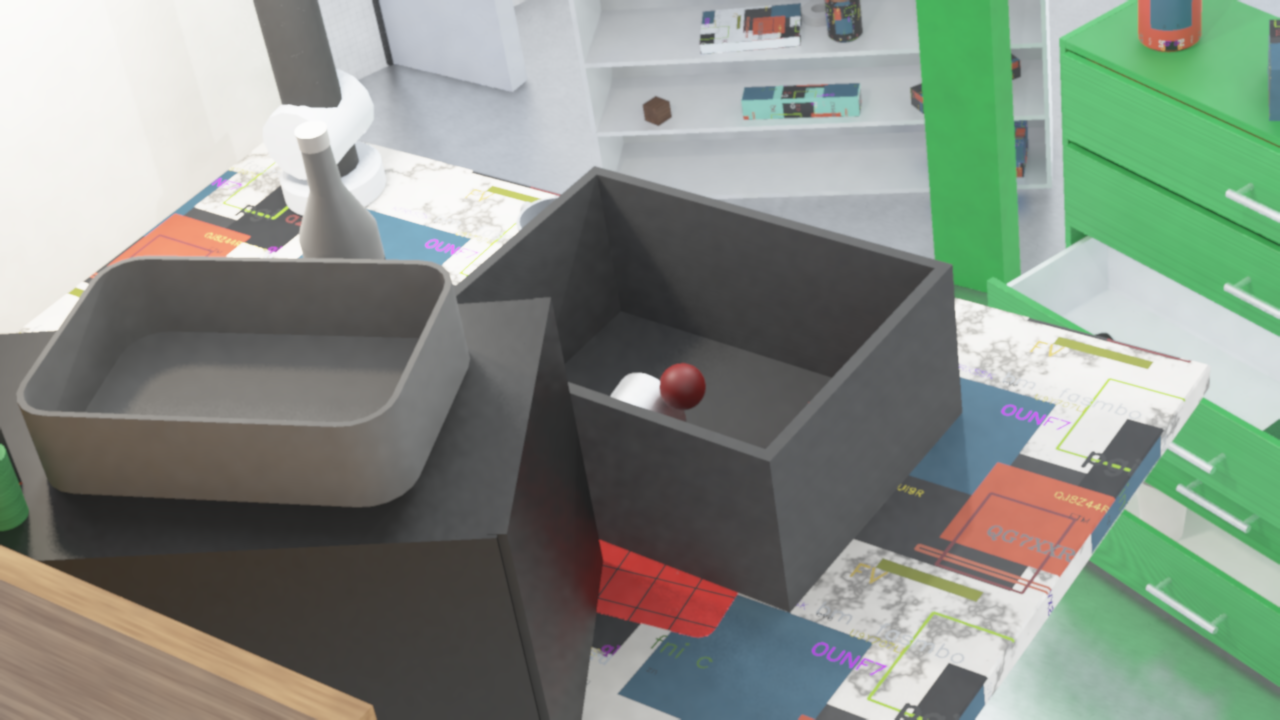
**How far into the scene is the ball at (682, 387), counting from the camera?
Options: 95cm | 20cm | 43cm | 206cm**
206cm

**From the camera, how far is pixel (335, 85)?
Options: 436cm | 250cm | 143cm | 761cm**
250cm

**How do pixel (942, 350) and pixel (987, 265) compare, which is closer to the camera?
Options: pixel (987, 265) | pixel (942, 350)**
pixel (942, 350)

**Estimate the distance that separates the bin at (248, 369) and the ball at (682, 387).
Options: 19cm | 12cm | 28cm | 42cm**
42cm

**Judging by depth only, is pixel (585, 380) nearer to the viewer than pixel (477, 563)?
Options: No | Yes**
No

**Measure pixel (585, 380) to pixel (335, 85), straight line.
Options: 27cm | 50cm**
50cm

